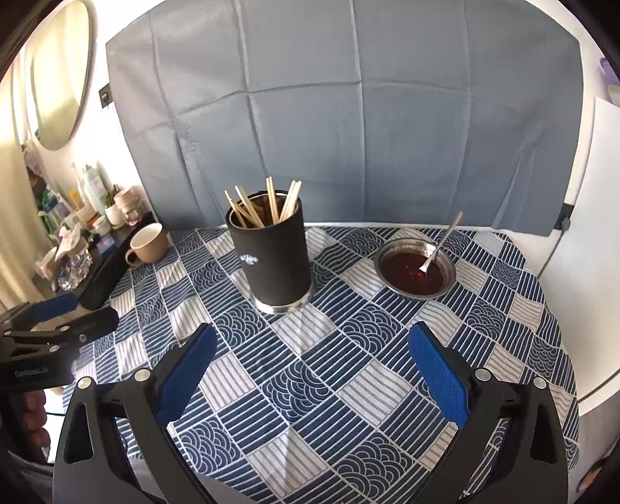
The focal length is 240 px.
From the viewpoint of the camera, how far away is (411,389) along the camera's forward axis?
257 mm

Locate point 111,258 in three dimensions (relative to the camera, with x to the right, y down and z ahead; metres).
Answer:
(-0.498, 0.002, 0.445)

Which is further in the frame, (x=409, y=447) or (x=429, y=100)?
(x=429, y=100)

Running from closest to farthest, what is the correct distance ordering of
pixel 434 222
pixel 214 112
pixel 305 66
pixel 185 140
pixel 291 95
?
1. pixel 305 66
2. pixel 291 95
3. pixel 214 112
4. pixel 185 140
5. pixel 434 222

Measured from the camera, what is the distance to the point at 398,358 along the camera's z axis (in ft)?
0.969

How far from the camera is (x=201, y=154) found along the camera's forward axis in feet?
1.474

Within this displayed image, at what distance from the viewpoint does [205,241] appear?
0.546 meters

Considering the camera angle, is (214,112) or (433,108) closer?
(433,108)

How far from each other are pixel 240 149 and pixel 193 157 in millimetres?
123

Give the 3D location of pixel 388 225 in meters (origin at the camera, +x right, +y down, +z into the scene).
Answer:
(0.179, -0.072, 0.514)

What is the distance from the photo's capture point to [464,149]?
358 mm

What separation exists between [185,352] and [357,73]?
43.5 cm

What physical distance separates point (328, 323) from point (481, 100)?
1.613 feet

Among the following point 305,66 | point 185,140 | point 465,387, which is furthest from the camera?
point 185,140

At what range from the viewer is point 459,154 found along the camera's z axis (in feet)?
1.208

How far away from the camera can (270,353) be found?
1.064ft

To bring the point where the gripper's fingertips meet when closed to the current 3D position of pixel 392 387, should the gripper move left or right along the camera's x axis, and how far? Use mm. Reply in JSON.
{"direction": "right", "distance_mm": 107}

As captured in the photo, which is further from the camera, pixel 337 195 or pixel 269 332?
pixel 337 195

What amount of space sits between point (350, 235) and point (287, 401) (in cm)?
34.9

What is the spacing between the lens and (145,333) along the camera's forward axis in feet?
1.159

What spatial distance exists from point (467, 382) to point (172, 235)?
0.700 m

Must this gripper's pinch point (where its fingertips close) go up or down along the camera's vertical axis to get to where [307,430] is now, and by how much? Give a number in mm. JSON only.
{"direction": "down", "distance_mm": 174}

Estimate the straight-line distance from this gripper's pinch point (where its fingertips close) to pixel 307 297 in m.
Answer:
0.261

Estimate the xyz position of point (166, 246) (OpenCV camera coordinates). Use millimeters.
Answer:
(-356, -28, 517)

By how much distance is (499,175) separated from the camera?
1.210 feet

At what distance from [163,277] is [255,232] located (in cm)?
33.1

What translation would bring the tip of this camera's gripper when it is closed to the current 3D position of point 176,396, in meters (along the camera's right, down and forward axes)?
(-0.050, 0.015, -0.062)
